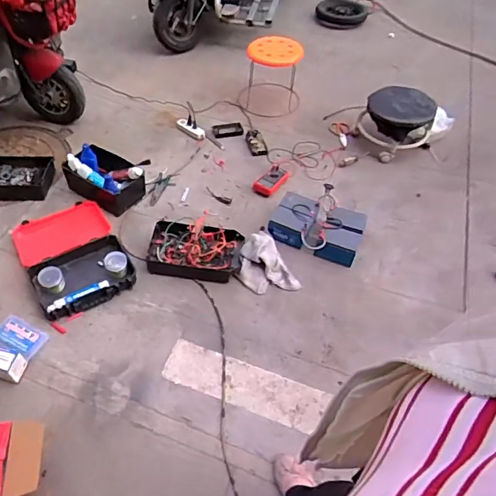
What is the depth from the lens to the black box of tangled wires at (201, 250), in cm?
169.4
